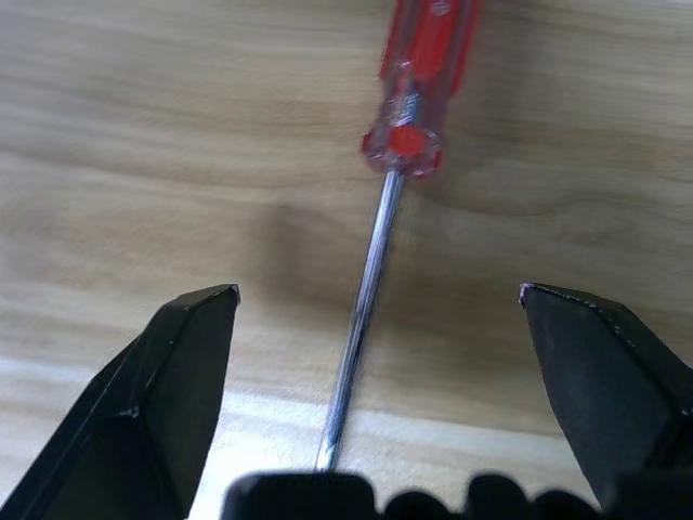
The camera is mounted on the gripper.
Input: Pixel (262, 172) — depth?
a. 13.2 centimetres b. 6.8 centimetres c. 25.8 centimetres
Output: a.
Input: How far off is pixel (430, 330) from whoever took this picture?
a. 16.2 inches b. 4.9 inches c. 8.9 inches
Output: b.
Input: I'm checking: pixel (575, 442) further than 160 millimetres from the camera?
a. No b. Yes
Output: a.
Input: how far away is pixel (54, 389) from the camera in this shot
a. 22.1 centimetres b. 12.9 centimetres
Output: b.
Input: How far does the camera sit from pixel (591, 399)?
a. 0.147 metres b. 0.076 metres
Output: b.
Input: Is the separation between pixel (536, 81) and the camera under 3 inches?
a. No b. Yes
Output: a.
